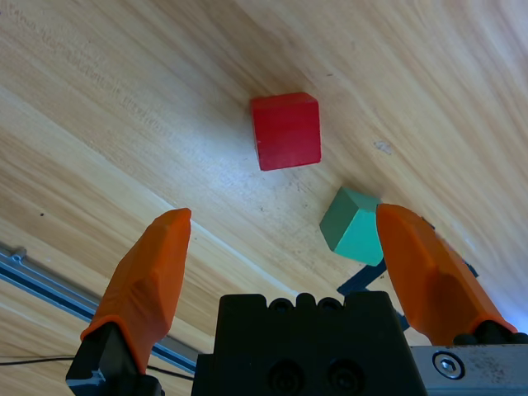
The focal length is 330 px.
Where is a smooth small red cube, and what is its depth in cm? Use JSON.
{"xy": [286, 125], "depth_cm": 19.5}
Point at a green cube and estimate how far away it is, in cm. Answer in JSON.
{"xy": [349, 228], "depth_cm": 23.2}
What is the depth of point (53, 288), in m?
0.261
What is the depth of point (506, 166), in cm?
26.9
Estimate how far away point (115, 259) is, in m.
0.271
